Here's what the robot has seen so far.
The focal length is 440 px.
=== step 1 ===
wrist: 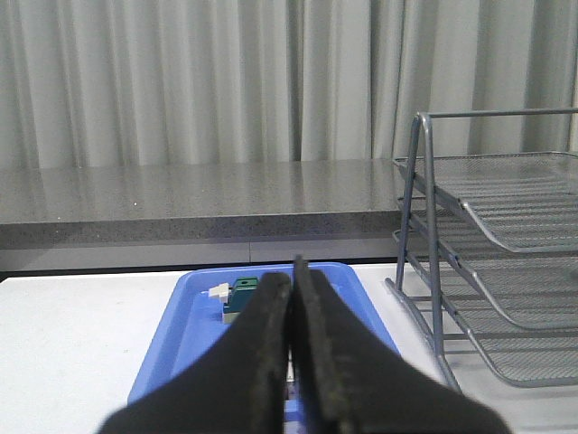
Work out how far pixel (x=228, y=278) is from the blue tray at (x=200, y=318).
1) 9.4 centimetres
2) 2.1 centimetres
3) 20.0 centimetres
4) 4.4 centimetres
1
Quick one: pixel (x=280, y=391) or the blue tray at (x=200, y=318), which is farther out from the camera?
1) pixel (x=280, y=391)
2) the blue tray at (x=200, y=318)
2
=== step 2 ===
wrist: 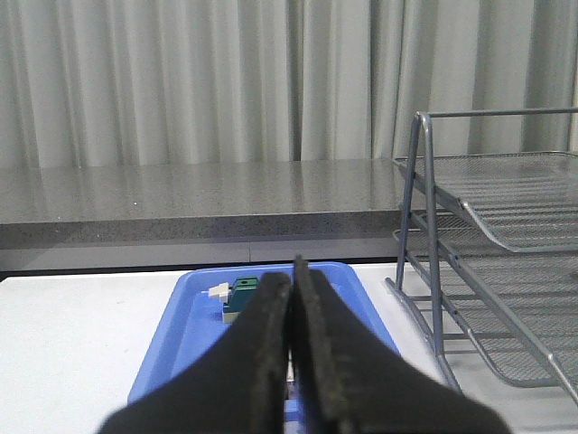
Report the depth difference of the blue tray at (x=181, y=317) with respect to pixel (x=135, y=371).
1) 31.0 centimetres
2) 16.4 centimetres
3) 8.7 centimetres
3
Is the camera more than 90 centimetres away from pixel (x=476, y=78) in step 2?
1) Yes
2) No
1
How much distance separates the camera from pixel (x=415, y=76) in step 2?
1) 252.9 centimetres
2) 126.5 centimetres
2
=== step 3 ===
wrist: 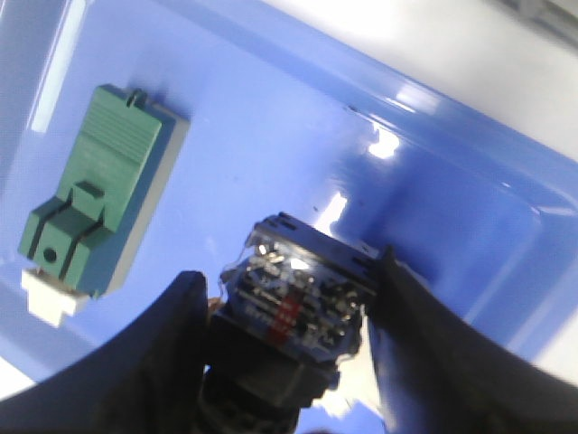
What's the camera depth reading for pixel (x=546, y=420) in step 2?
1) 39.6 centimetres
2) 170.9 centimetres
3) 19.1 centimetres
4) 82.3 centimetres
1
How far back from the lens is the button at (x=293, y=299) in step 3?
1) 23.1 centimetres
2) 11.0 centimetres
2
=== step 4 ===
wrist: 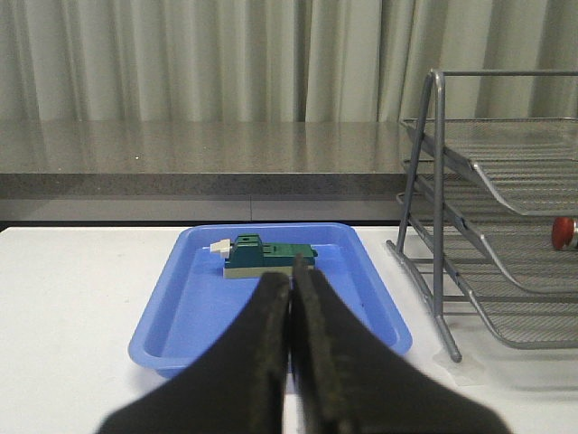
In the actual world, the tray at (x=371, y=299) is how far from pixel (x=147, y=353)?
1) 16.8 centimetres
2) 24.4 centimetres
2
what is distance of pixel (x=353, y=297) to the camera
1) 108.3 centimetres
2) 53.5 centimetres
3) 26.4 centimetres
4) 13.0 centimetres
2
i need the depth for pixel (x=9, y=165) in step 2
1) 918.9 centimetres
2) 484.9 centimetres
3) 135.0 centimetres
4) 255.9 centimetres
3
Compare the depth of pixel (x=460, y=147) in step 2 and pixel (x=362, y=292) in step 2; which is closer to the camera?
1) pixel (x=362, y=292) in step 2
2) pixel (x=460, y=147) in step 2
1
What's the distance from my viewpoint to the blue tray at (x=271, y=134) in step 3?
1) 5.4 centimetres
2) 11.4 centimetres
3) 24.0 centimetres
3
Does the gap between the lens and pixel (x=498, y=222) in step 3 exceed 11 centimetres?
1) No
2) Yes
2
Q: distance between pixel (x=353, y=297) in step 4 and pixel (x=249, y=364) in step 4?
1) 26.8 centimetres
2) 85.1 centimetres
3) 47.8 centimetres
3
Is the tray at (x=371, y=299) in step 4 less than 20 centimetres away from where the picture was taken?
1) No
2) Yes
1
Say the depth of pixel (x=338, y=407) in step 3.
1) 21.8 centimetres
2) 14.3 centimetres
1
